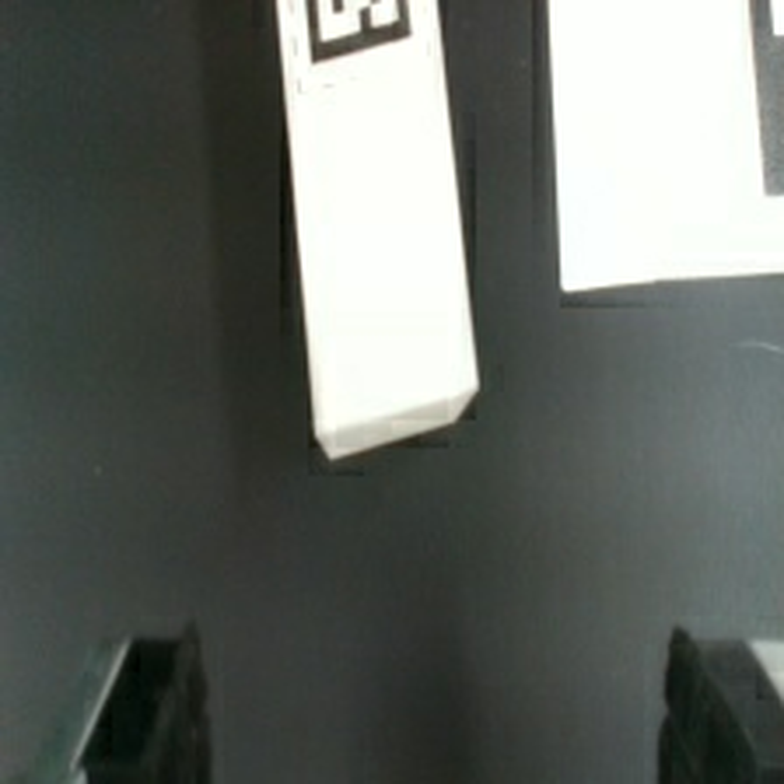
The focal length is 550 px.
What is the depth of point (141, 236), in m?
0.134
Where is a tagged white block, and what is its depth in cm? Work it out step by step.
Location: (386, 313)
Opposite edges: (300, 230), (457, 216)
Size in pixels = √((457 − 300)² + (230 − 216)²) = 158 px
Real size ≈ 2.9 cm
Distance from the camera = focal length × real size ÷ size in pixels = 550 × 2.9 ÷ 158 = 10.1 cm
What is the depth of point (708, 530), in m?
0.132
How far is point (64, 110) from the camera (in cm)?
13.6
